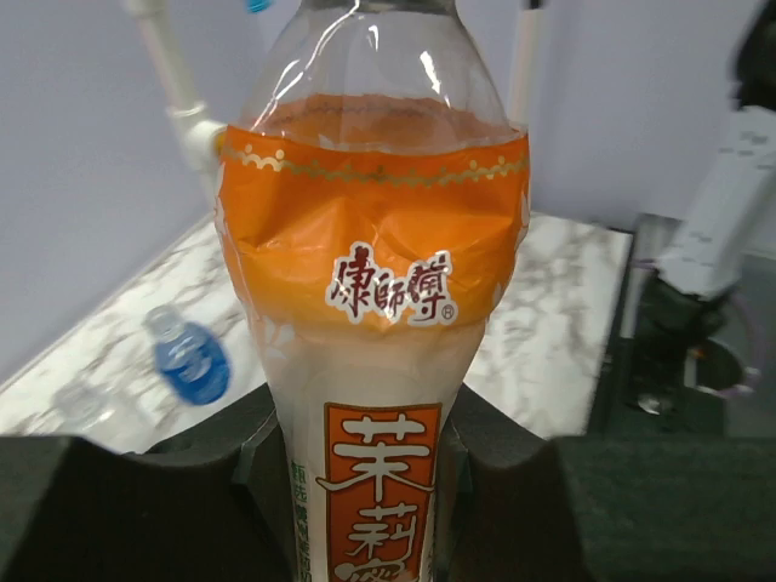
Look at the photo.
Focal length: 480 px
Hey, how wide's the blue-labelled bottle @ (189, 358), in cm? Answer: Best guess: 5.8 centimeters.
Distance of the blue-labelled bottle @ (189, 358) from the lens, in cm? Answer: It's about 45.0 centimeters away.
